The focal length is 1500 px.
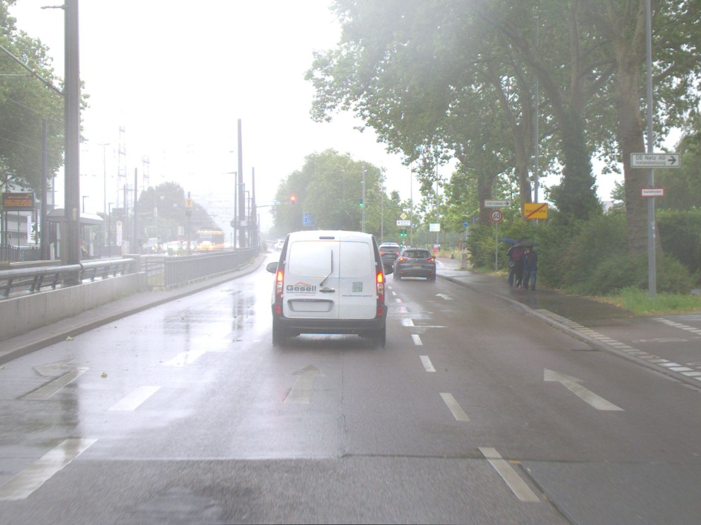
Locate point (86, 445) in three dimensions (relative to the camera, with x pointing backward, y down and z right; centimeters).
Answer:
(-1104, 134, -195)

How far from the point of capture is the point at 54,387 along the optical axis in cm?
1559

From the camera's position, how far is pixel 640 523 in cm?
844

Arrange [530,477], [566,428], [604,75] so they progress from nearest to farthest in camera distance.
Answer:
[530,477] < [566,428] < [604,75]

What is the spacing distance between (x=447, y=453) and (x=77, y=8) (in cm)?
2079

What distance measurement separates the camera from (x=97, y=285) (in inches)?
1180

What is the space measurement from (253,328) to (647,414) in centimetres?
869

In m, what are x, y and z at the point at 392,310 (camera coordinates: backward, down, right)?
(-21.88, 0.70, 0.62)

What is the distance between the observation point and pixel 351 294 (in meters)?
21.8

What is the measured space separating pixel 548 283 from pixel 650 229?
868 centimetres

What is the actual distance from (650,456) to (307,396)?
10.8 meters

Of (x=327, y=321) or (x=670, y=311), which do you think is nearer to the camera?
(x=327, y=321)

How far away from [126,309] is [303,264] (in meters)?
9.42

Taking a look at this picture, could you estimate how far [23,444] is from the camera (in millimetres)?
11346

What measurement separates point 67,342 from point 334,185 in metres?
4.53

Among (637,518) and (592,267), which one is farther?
(592,267)

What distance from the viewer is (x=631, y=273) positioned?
40.1 meters

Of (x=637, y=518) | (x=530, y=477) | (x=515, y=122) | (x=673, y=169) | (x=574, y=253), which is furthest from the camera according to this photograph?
(x=515, y=122)

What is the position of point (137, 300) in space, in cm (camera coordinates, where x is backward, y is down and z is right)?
(-3469, 88, -494)

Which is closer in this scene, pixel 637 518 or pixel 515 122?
pixel 637 518

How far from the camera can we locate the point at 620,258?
4153cm

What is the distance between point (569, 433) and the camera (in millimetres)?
12415

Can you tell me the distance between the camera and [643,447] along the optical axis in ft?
39.2
